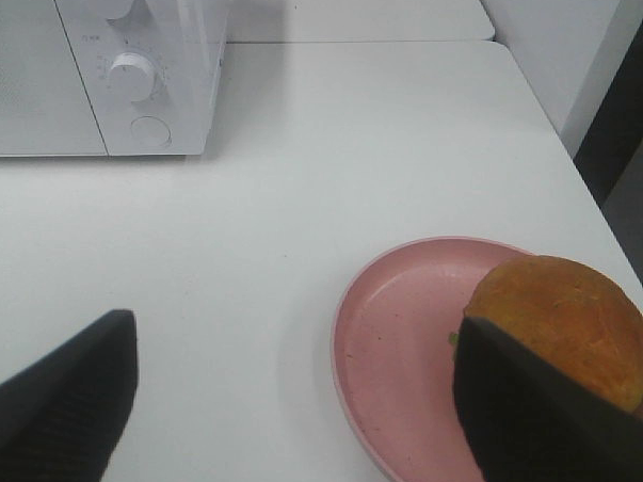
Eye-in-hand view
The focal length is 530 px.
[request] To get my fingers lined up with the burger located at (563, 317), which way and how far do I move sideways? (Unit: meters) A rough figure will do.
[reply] right: 0.14 meters
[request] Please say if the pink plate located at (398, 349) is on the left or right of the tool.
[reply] right
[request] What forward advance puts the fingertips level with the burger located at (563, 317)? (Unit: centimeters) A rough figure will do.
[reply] about 14 centimeters
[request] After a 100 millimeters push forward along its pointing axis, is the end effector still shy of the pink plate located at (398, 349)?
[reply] yes
